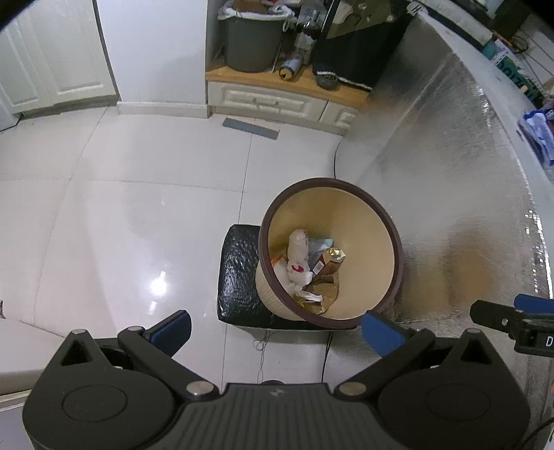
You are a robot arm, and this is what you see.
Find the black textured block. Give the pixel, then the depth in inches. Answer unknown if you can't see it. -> (239, 277), 24.3 inches
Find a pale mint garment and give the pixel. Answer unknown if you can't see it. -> unknown
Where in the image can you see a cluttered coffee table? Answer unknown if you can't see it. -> unknown
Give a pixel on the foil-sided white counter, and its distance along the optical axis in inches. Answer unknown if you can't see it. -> (450, 173), 15.0 inches
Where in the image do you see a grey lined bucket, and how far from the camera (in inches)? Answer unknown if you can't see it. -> (252, 37), 26.1 inches
